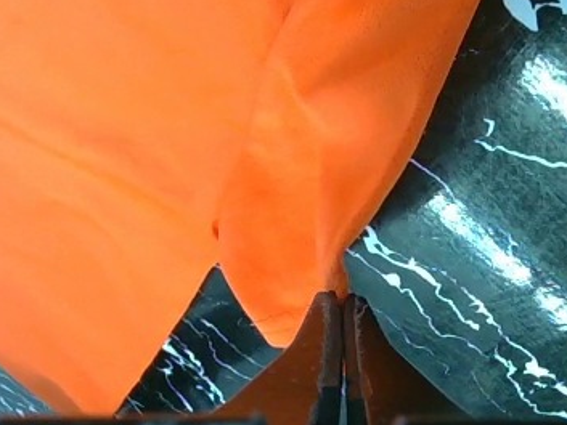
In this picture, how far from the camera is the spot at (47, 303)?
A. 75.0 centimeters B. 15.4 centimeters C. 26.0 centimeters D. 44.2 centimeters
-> D
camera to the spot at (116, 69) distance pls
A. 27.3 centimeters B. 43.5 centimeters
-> A
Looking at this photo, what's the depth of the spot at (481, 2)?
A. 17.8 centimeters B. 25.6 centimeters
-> A
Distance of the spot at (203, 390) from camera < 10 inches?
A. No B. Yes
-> A
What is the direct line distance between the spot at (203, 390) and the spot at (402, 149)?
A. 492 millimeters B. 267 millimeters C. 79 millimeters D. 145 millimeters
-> B
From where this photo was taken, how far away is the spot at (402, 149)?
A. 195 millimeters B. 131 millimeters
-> A
